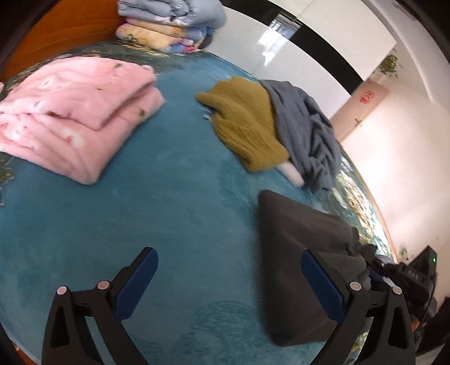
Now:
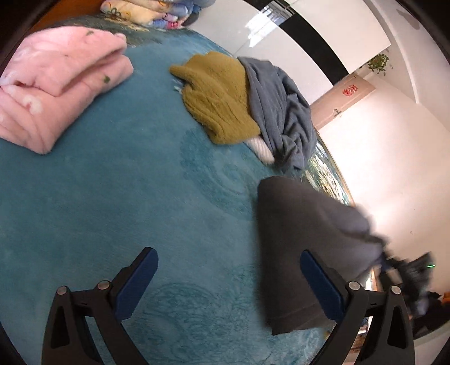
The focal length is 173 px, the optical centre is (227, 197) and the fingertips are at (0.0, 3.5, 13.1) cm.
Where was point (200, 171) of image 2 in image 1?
[238, 199]
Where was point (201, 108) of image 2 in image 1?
[233, 136]
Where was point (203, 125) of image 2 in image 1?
[237, 154]
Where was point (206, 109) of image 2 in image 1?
[238, 138]
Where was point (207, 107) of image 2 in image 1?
[238, 135]
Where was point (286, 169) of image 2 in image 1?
[315, 190]
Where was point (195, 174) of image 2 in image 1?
[234, 202]
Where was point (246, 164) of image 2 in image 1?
[279, 188]
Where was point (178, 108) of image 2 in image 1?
[211, 137]
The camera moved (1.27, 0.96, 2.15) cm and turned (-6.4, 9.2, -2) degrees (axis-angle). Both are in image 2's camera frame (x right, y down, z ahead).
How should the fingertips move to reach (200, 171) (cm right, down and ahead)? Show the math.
In image 1: (238, 199)
Lens distortion: too large to triangulate
Depth ~ 22.3 cm
Right of the camera = (x - centre x) * depth / focal length = (200 - 227) * 22.3 / 173 = -3.5 cm
Down from the camera = (y - centre y) * depth / focal length = (171 - 197) * 22.3 / 173 = -3.4 cm
From the fingertips = (right, down, depth) - fingertips = (-3.5, -3.4, 22.3) - (0.0, 3.5, 13.1) = (-3.5, -6.9, 9.2) cm
If I closed now, would that point be between the fingertips? no
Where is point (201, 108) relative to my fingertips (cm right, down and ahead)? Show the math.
In image 1: (233, 136)
Lens distortion: too large to triangulate
Depth ~ 27.8 cm
Right of the camera ~ -4.6 cm
Down from the camera ~ -16.1 cm
From the fingertips = (right, down, depth) - fingertips = (-4.6, -16.1, 27.8) - (0.0, 3.5, 13.1) = (-4.6, -19.6, 14.7) cm
If I closed now, would that point be between the fingertips? no
